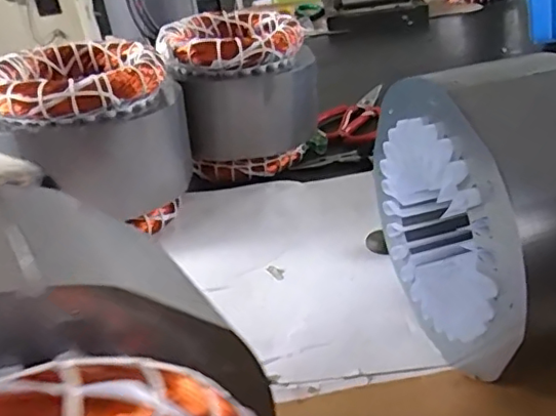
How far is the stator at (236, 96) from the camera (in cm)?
57.2
